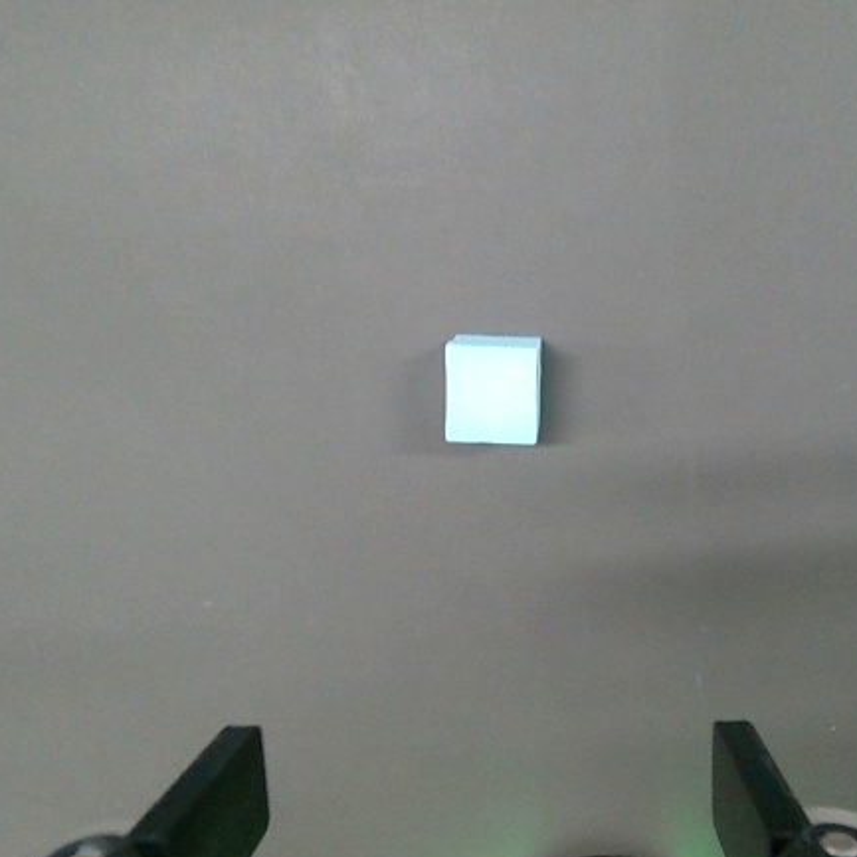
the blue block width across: 2.3 inches.
